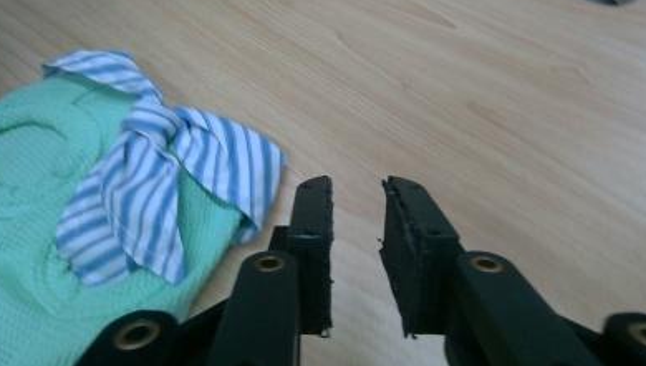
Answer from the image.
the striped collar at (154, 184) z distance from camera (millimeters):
153
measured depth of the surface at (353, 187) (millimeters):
173
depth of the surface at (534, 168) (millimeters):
177
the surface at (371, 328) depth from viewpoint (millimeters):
144
